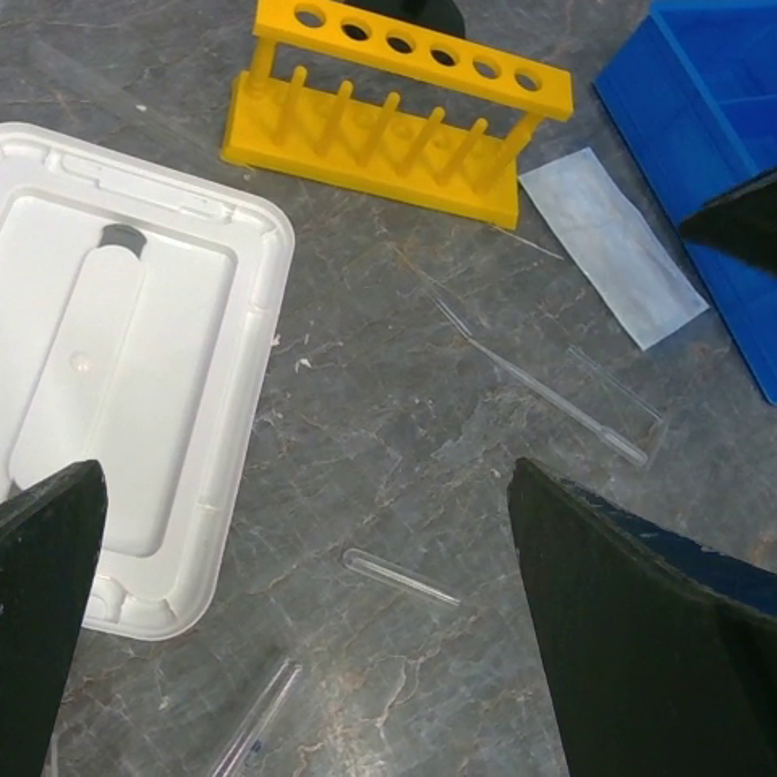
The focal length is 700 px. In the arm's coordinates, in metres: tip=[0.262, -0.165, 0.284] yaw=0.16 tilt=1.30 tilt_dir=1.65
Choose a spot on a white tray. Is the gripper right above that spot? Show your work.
White tray: at (68, 348)
Where the gripper would land: (189, 610)
Error right in the image ≈ -0.082 m
Error up in the image ≈ 0.152 m
Image right, in the arm's axes = (cos(yaw), sin(yaw)) = (cos(0.16), sin(0.16)) = (0.987, 0.159)
Image up, in the arm's axes = (-sin(yaw), cos(yaw)) = (-0.159, 0.987)
Move = error right · image right + error up · image up = -0.082 · (0.987, 0.159) + 0.152 · (-0.159, 0.987) = (-0.105, 0.137) m
Goal = tip + move = (0.262, -0.165) + (-0.105, 0.137) = (0.157, -0.028) m
Distance to move = √((-0.105)² + 0.137²) = 0.173 m
Lined up (within 0.02 m)? 0.173 ≥ 0.02, so no
